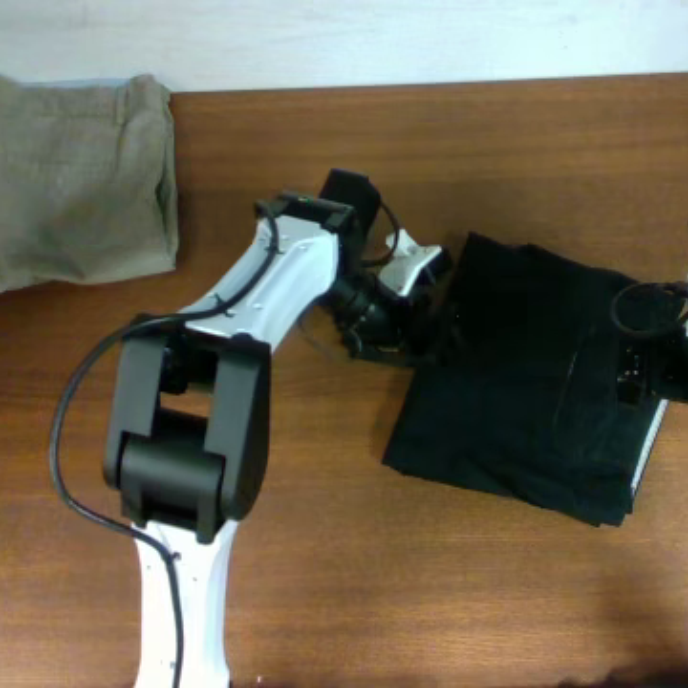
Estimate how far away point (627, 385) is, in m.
0.719
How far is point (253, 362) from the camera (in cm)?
54.3
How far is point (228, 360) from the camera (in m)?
0.544
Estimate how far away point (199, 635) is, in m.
0.626
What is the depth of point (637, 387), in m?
0.719
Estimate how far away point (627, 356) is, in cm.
72.2
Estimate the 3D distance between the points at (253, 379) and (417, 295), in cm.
32.9
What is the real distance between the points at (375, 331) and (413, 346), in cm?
4.1
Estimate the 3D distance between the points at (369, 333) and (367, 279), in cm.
5.4
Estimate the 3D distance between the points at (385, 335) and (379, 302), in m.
0.035
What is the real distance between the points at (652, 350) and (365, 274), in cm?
27.6
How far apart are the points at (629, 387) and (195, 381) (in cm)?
34.7
